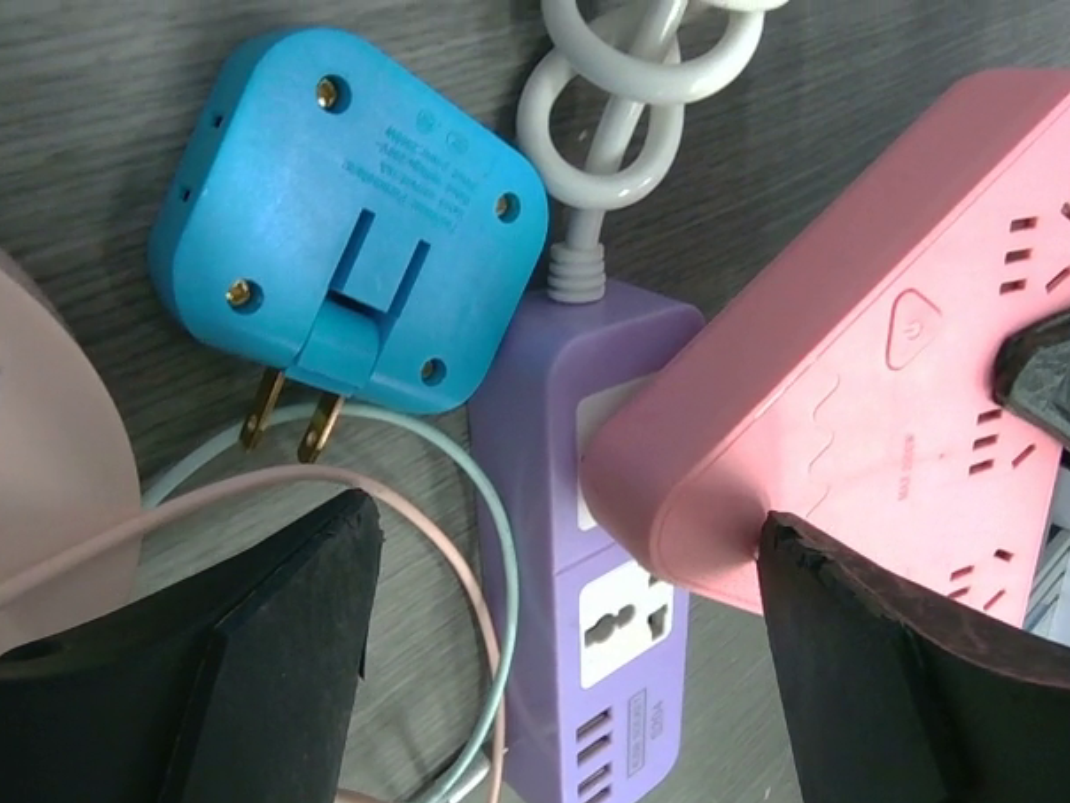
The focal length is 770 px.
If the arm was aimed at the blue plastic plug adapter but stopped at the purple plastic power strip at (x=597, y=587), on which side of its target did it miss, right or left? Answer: right
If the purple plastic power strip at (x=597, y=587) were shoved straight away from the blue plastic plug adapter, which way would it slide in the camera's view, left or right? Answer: right
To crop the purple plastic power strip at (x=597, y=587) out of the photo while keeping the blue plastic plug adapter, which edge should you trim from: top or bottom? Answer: bottom
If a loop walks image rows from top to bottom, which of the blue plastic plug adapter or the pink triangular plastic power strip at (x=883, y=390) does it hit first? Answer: the blue plastic plug adapter
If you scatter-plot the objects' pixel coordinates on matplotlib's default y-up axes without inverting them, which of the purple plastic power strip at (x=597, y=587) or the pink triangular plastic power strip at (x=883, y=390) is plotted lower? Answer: the pink triangular plastic power strip
